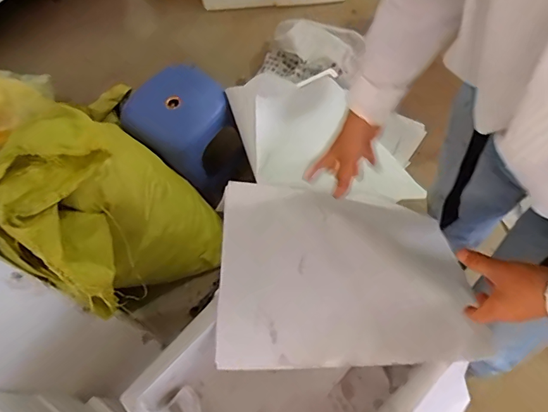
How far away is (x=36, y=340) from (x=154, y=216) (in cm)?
34.8

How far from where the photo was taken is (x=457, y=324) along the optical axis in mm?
585

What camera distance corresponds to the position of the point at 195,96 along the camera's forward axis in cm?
117.5

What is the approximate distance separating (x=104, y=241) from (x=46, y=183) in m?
0.15

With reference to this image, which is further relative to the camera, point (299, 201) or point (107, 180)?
point (107, 180)

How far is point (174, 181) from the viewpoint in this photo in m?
1.09

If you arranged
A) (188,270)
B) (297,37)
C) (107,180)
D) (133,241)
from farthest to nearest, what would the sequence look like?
(297,37) → (188,270) → (133,241) → (107,180)

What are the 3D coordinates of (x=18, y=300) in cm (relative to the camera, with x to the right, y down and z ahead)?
(-36.5, 13.4, 66.3)

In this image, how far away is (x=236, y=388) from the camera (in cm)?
68.6

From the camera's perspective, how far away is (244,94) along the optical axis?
1.21m

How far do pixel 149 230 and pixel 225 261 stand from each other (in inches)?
16.20

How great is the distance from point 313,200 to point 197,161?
542mm

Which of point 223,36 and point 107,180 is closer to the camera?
point 107,180

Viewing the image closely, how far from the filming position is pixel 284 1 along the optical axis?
170.2cm

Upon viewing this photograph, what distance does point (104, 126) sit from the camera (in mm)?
926

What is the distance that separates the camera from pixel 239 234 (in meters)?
0.68

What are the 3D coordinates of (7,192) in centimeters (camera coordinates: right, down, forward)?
(-37.4, -2.1, 64.2)

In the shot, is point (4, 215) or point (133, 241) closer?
point (4, 215)

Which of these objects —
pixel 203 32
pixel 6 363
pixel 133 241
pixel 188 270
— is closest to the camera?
pixel 6 363

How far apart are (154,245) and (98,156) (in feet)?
1.17

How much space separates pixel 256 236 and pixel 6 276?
343 millimetres

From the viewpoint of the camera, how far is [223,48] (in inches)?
65.09

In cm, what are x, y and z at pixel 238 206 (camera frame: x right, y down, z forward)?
(-5.4, 0.0, 69.0)
